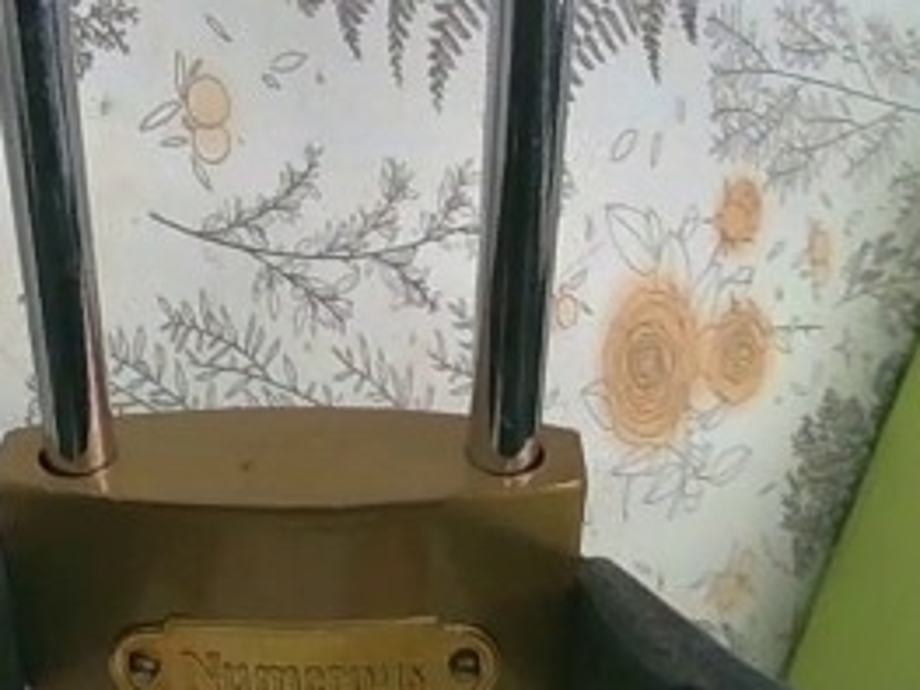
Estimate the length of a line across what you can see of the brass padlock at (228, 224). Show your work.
True span ≈ 4.7 cm
Edges: (20, 226), (556, 222)
Span in pixels = sqrt((556 - 20)^2 + (226 - 222)^2) = 536 px
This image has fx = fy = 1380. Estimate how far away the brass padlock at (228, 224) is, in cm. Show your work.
Distance = focal length * true span / span in pixels = 1380 * 4.7 / 536 = 12.1 cm
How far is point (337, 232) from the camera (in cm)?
28.4
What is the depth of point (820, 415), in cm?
41.7
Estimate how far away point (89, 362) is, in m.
0.128
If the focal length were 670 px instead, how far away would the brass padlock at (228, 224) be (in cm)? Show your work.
Distance = focal length * true span / span in pixels = 670 * 4.7 / 536 = 5.9 cm
